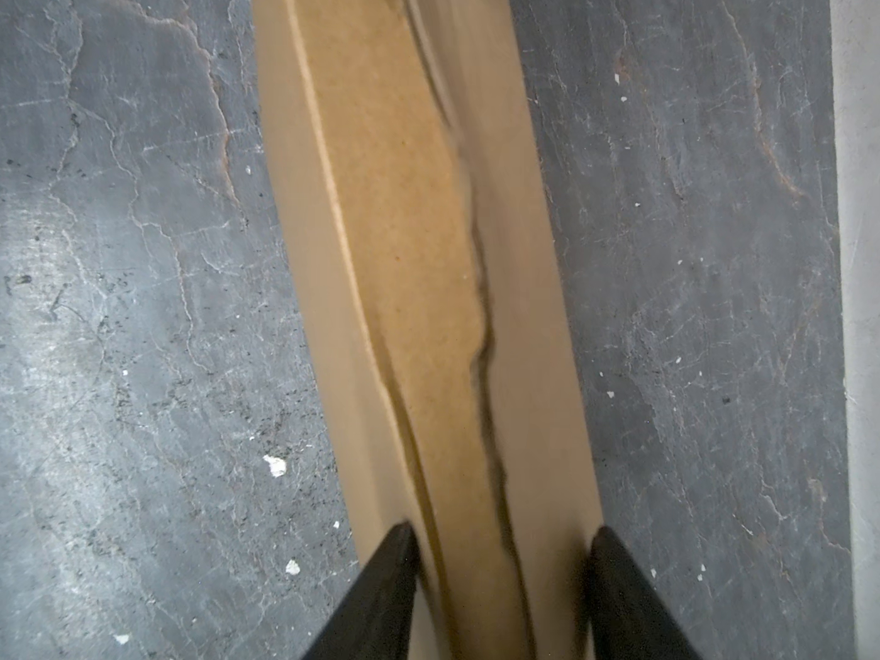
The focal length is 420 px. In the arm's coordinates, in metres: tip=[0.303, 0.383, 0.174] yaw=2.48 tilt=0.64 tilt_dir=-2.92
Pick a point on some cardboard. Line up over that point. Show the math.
Cardboard: pixel (401, 154)
Spot straight below the gripper: (497, 545)
Gap right in the picture ≈ -0.024 m
Gap up in the picture ≈ 0.074 m
Picture right, in the arm's axes = (cos(yaw), sin(yaw)) = (cos(2.48), sin(2.48)) = (-0.789, 0.614)
Picture up, in the arm's axes = (-sin(yaw), cos(yaw)) = (-0.614, -0.789)
Move = gap right × picture right + gap up × picture up = -0.024 × (-0.789, 0.614) + 0.074 × (-0.614, -0.789) = (-0.026, -0.073) m
New position = tip + move = (0.303, 0.383) + (-0.026, -0.073) = (0.277, 0.310) m
Length of the move = √((-0.026)² + (-0.073)²) = 0.077 m
Already lined up (within 0.02 m)? 0.077 ≥ 0.02, so no
